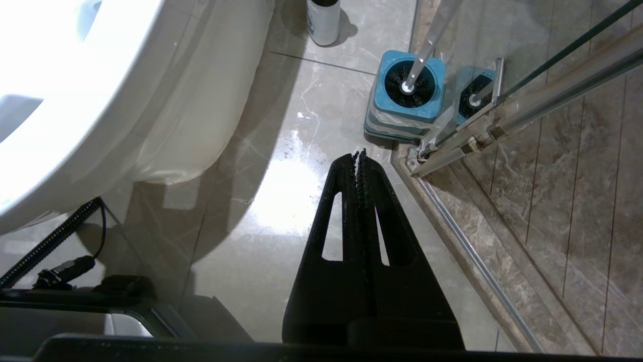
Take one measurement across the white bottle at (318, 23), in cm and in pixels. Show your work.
Real size ≈ 5.9 cm
Edges: (307, 23), (339, 23)
Size in the image = 339 − 307 = 32 px
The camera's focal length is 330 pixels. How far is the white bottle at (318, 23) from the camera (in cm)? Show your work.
Depth = focal length × real size ÷ size in the image = 330 × 5.9 ÷ 32 = 60.8 cm
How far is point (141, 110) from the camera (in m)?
0.283
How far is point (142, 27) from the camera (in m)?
0.252
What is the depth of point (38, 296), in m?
0.384
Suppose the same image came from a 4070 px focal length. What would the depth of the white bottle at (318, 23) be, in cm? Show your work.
Depth = focal length × real size ÷ size in the image = 4070 × 5.9 ÷ 32 = 750.4 cm
